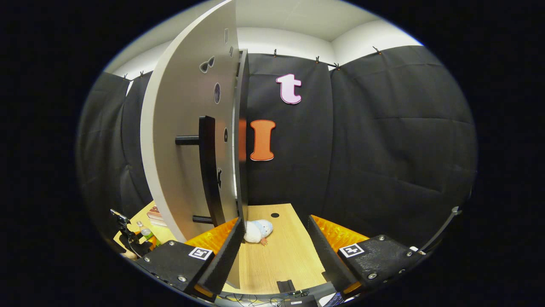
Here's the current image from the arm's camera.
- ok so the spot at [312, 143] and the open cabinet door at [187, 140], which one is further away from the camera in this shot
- The spot at [312, 143]
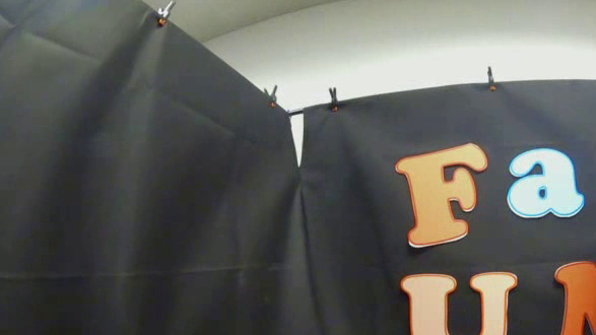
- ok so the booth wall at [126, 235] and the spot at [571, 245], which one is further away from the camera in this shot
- The spot at [571, 245]
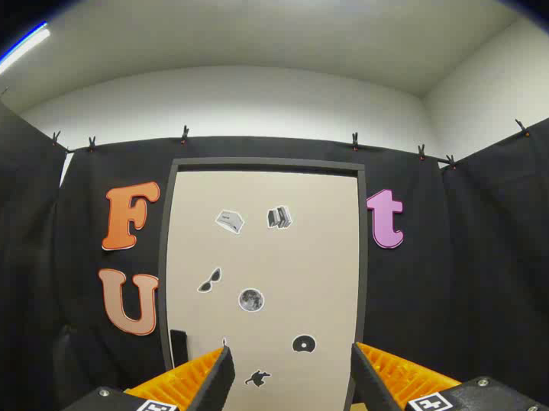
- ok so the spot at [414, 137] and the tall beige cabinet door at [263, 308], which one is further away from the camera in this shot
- The spot at [414, 137]
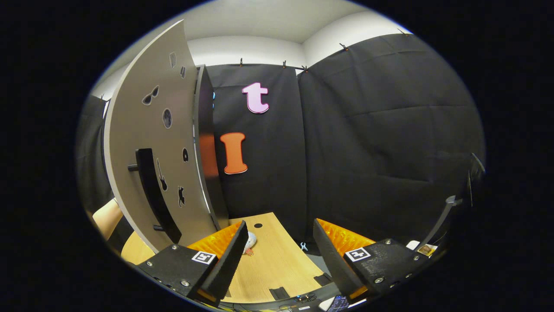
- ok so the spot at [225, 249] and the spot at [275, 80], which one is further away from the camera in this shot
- The spot at [275, 80]
